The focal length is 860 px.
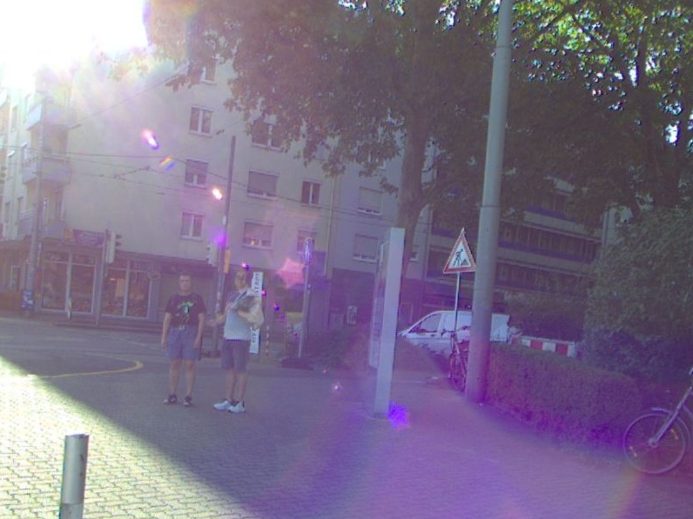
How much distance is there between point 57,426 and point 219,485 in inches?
102

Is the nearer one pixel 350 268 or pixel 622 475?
pixel 622 475

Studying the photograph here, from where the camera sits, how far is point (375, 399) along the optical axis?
43.6ft

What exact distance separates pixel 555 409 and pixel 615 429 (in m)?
1.10

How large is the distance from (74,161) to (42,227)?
4.30 meters

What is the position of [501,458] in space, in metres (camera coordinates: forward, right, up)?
(9.02, 1.63, -2.04)

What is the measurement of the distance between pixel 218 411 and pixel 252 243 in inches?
1661

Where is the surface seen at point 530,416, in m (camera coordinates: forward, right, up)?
(11.54, 2.46, -2.05)

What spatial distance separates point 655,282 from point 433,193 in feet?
48.1

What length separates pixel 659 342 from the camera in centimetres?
929

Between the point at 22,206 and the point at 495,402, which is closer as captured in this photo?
the point at 495,402

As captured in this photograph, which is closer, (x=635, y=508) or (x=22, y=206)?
(x=635, y=508)

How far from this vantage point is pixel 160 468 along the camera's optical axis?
6.87 m

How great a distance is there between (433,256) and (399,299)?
159 ft

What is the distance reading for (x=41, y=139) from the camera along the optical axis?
1573 inches

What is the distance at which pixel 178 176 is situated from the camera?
46079mm

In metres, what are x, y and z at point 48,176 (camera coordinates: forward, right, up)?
(39.99, -13.89, 3.70)

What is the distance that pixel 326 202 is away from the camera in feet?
167

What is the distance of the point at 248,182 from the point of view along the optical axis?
159ft

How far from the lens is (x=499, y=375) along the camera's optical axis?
13141 millimetres

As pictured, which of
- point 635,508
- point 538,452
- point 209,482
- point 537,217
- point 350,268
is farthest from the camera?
point 537,217

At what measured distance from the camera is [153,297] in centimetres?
4516

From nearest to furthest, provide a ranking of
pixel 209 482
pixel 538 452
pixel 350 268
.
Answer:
pixel 209 482 < pixel 538 452 < pixel 350 268
